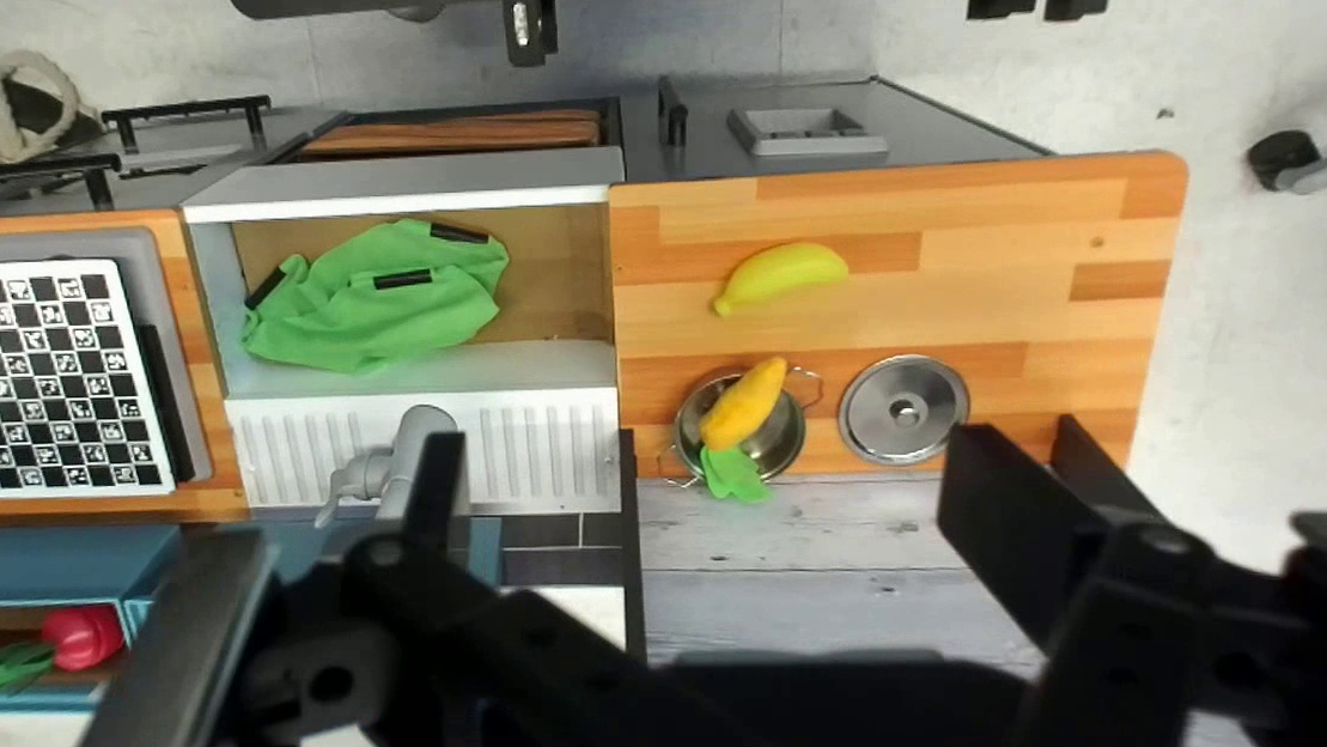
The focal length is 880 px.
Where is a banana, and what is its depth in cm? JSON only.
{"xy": [797, 265], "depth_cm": 60.7}
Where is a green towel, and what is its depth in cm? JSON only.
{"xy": [340, 322], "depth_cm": 76.4}
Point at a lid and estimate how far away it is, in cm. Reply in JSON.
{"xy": [904, 406], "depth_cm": 66.0}
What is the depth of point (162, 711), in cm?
8.5
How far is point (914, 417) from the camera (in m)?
0.662
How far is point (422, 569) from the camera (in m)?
0.110
